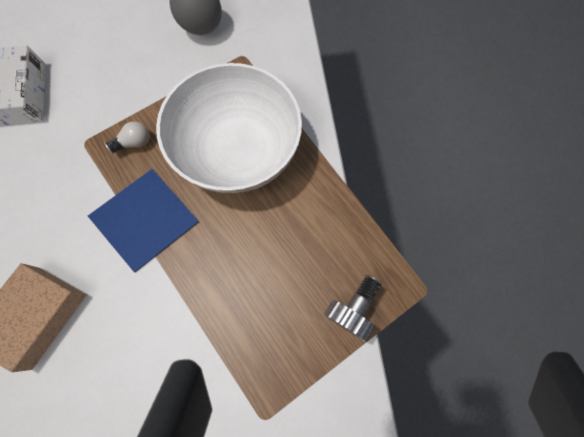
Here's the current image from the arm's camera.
Gripper needs to go left or right to reach the bulb at pixel [129, 137]?
left
How distant is the bowl at pixel [229, 127] from the gripper fingertips (centimetres)?
40.1 centimetres
Determine if the end effector, advanced 43 centimetres along its pointing direction, would still be short of the tile at pixel [143, 220]. (Y/N)
N
Tell me the sideways distance I'd have to cover to line up with the tile at pixel [143, 220]. In centimetres, please.
left 21.3 centimetres
Is the fingertip distance to the bolt at pixel [355, 310] shorter than 20 centimetres? (Y/N)
N
With 9.3 centimetres more along my pointing direction, would I still be short of the box at pixel [23, 318]? (Y/N)
Y
If I wanted my jaws lined up with the box at pixel [23, 318], how far would I slide sideways (centimetres)?
left 29.4 centimetres
How far off is the surface at [138, 418] from the fingertips in each gripper direction (centimetres)?
left 19.6 centimetres; down 25.0 centimetres; forward 16.7 centimetres
